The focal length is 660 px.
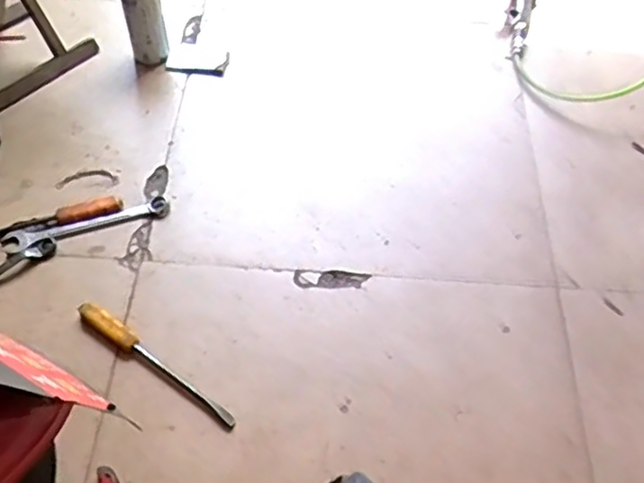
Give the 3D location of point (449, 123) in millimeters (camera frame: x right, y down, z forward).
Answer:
(221, -204, 1134)

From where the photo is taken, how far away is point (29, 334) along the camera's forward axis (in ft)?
2.713

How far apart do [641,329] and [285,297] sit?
502 millimetres

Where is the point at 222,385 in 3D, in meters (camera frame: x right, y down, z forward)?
(-0.126, 0.181, 0.824)

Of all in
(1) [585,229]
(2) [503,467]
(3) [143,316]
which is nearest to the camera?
(2) [503,467]

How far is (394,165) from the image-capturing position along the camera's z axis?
3.372ft

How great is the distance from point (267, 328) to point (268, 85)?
20.02 inches

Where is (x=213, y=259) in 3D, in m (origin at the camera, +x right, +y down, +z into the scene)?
(-0.156, 0.025, 0.939)

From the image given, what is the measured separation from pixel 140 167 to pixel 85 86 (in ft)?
0.674

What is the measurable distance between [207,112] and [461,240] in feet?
1.587

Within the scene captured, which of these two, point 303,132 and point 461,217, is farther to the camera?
point 303,132

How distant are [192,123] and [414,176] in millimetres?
386

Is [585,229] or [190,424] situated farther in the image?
[585,229]

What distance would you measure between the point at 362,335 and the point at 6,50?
803 mm

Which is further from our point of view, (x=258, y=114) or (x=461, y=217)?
(x=258, y=114)

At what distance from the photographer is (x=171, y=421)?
0.800 metres

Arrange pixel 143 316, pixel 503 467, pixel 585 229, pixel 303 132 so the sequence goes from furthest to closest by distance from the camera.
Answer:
pixel 303 132
pixel 585 229
pixel 143 316
pixel 503 467

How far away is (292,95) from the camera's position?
118.0 centimetres

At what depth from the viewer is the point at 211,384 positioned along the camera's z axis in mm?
825

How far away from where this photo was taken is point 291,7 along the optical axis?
4.037ft

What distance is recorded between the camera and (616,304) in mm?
935

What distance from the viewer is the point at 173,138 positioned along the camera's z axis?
3.565 feet

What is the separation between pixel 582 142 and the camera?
3.574 ft
